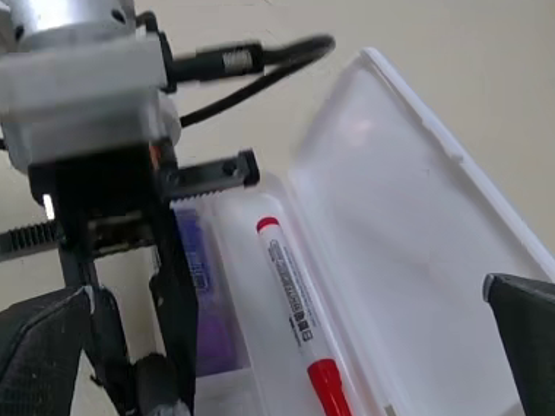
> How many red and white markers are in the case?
Just one.
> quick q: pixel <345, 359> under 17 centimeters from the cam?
No.
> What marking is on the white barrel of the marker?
It has dark printed text running along it.
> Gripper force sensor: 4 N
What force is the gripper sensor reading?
The gripper force sensor reads 4 N.
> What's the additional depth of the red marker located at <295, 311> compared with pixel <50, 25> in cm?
9.4
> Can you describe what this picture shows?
A black robot gripper with a cable hangs over an open white case that holds a red and white marker and a purple item, on a pale surface.
